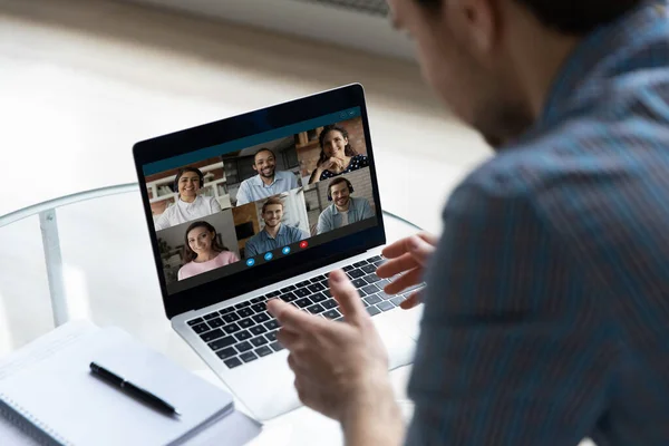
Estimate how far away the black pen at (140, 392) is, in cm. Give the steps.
Edge pixels: (89, 366), (179, 414)
True span across the view ≈ 11.5 cm
Apparent span = √((179 − 89)² + (414 − 366)²) = 102 px
Focal length ≈ 980 px
Depth = focal length × true span ÷ apparent span = 980 × 11.5 ÷ 102 = 110.5 cm
